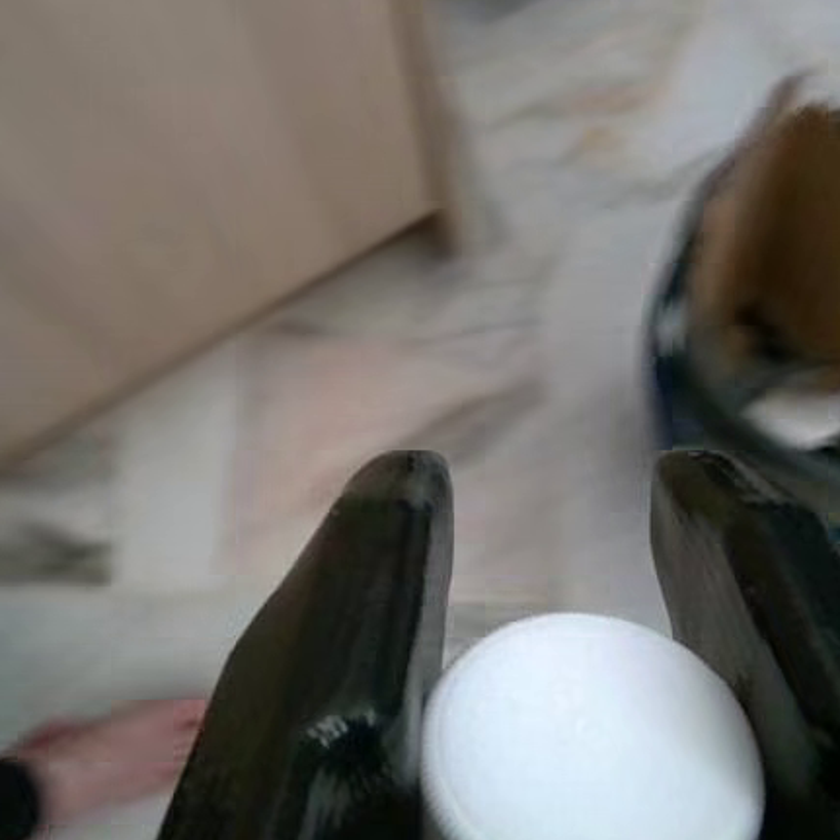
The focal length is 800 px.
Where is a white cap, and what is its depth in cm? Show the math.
Pixel: (593, 749)
Edge pixels: (425, 750), (757, 750)
Size in pixels = 757 - 425 = 332 px
Actual size ~ 2.7 cm
Depth = focal length * actual size / size in pixels = 800 * 2.7 / 332 = 6.5 cm
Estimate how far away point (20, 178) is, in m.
0.489
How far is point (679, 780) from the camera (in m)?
0.060
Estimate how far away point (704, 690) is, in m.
0.067
